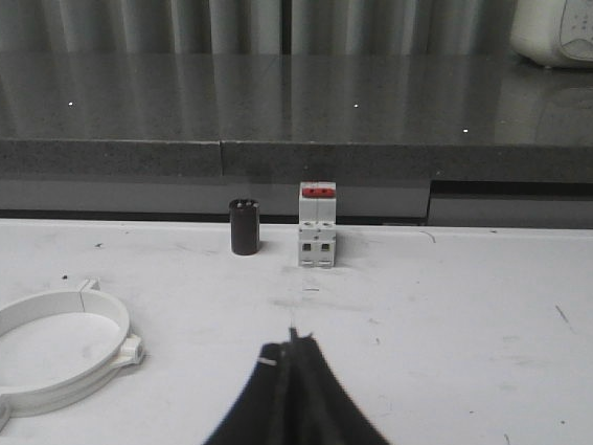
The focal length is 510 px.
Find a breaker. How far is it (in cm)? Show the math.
Pixel: (317, 224)
Endpoints: (300, 223), (335, 224)
Size in pixels = √((335 - 300)² + (224 - 223)²) = 35 px
True size ≈ 3.4 cm
Depth = focal length × true size / size in pixels = 510 × 3.4 / 35 = 49.5 cm
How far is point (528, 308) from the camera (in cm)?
44.1
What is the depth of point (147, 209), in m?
0.606
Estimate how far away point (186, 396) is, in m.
0.356
